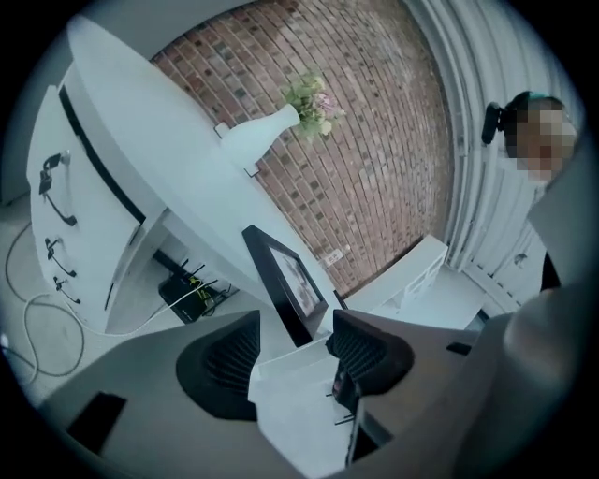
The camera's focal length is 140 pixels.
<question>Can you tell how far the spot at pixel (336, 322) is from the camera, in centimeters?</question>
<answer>8.8 centimeters</answer>
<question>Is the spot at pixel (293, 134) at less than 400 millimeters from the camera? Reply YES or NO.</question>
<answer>NO</answer>
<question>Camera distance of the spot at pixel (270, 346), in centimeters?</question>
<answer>45.2 centimeters</answer>
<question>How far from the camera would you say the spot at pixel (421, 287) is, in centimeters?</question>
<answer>138.8 centimeters</answer>
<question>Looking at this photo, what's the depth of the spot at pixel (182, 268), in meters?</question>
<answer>0.640 meters</answer>
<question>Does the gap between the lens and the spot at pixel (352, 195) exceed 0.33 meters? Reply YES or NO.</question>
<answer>YES</answer>
